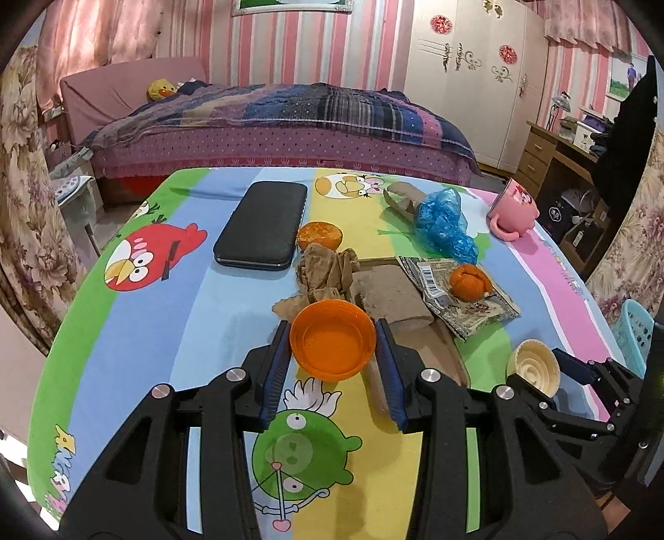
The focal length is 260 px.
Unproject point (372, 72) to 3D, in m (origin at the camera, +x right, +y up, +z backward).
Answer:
(0.448, 2.101, -2.208)

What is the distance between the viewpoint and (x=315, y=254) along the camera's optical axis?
0.193m

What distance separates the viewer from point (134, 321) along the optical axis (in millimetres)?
174

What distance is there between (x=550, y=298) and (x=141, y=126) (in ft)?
5.152

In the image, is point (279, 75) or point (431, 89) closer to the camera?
point (431, 89)

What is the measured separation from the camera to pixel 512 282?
0.827 feet

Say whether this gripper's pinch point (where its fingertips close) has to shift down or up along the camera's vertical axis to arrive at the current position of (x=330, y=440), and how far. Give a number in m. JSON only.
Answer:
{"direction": "down", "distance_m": 0.075}

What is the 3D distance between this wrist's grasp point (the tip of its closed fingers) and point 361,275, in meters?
0.088

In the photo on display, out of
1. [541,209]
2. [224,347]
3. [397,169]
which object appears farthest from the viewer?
[541,209]

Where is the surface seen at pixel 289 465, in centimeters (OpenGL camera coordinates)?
(-2.5, -12.1, -11.8)

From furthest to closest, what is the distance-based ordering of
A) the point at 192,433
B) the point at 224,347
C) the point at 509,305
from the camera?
the point at 509,305 → the point at 224,347 → the point at 192,433

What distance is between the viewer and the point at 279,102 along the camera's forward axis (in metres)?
0.942

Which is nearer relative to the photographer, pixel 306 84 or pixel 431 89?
pixel 431 89

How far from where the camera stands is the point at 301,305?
0.183 m

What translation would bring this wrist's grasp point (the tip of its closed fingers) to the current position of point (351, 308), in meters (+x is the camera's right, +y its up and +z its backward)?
(0.010, 0.014, 0.009)

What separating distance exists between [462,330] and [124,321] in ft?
0.949

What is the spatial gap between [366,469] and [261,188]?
32.1 cm

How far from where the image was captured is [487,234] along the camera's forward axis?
325mm

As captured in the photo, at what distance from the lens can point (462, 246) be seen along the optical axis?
0.835 feet

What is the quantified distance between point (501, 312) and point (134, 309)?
0.344 m

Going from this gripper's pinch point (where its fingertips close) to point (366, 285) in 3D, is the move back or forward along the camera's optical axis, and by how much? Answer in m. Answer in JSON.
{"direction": "forward", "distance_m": 0.069}

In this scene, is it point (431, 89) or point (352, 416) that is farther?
point (431, 89)

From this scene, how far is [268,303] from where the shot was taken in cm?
20.9

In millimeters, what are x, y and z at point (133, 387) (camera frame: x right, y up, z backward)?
(-149, -93, -133)

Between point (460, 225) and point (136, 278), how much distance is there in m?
0.363

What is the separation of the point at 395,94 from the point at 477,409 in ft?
8.239

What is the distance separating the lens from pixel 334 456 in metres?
0.125
